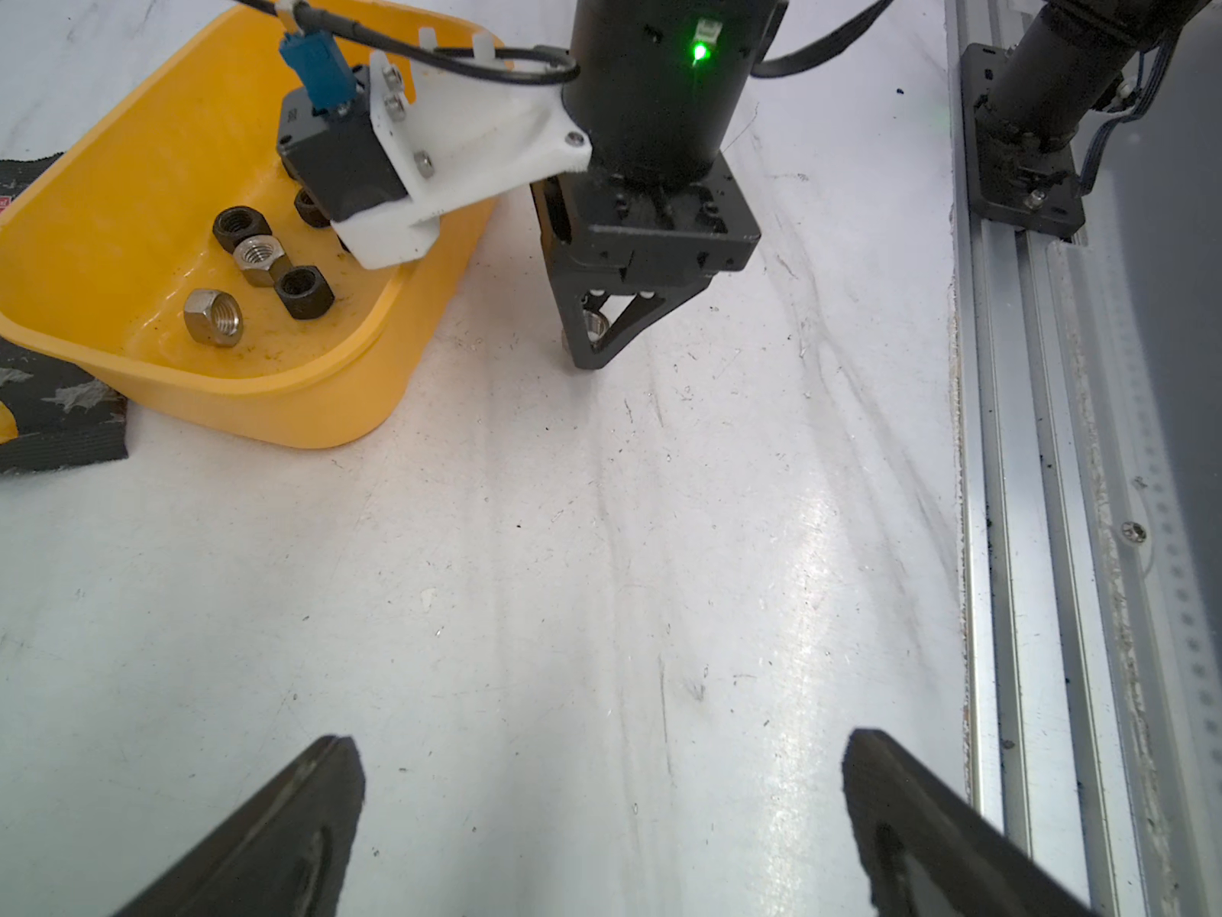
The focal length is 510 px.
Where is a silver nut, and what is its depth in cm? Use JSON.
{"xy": [213, 313], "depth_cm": 23.9}
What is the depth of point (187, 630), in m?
0.202
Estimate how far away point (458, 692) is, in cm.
19.9
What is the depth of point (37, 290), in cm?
20.4
